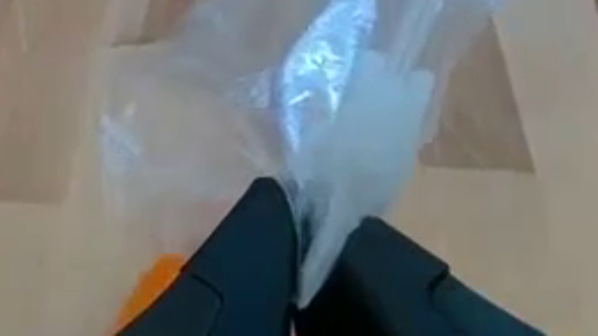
What's the depth of the point at (120, 40) in this frame? Report lengths in cm. Number only. 31.9
For this image, determine the depth of the point at (3, 164). Report lengths in cm. Number only. 27.7
Which is the more distant of the point at (111, 116) and the point at (95, 300)? point at (111, 116)
What's the camera depth reading for the point at (231, 134)? Report lengths in cm. Number only. 29.5
